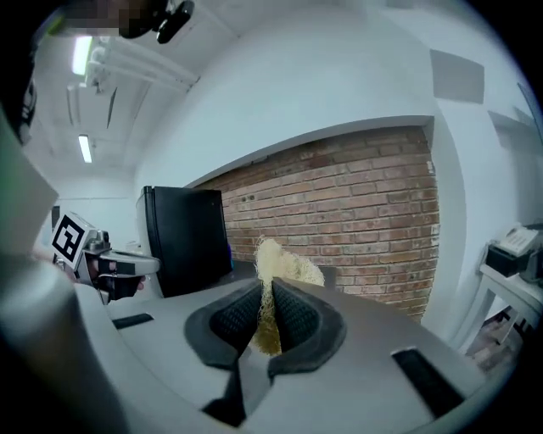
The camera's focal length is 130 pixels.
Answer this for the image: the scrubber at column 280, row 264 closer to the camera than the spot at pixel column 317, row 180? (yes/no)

Yes.

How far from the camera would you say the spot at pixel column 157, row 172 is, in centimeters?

153.0 cm.

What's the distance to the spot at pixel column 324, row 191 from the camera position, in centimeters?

62.6 cm.

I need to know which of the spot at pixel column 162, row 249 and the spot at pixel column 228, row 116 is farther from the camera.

The spot at pixel column 228, row 116.

